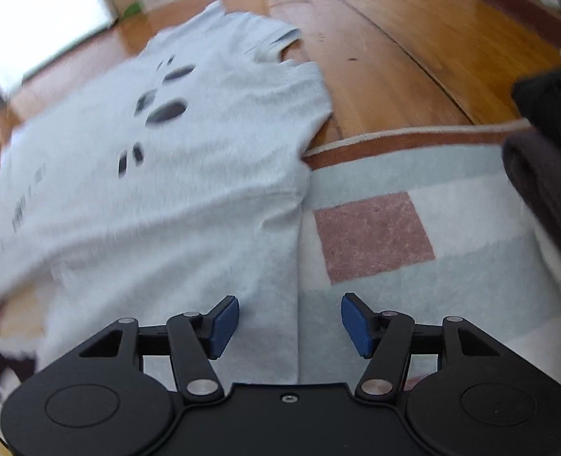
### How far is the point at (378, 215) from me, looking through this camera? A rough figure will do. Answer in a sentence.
From the lens, the point at (378, 215) is about 207 millimeters away.

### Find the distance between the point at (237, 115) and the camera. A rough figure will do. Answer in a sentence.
From the viewpoint of this photo, the point at (237, 115) is 293 millimeters away.

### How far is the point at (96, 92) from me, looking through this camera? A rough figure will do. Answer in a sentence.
The point at (96, 92) appears at a camera distance of 464 millimeters.

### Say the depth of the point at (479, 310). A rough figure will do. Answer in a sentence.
The z-distance from the camera to the point at (479, 310) is 156 millimeters.

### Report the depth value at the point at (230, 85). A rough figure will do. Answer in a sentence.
Measured from the camera, the point at (230, 85) is 336 millimeters away.

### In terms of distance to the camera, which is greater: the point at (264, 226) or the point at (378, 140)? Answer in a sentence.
Given the point at (264, 226) and the point at (378, 140), the farther one from the lens is the point at (378, 140).

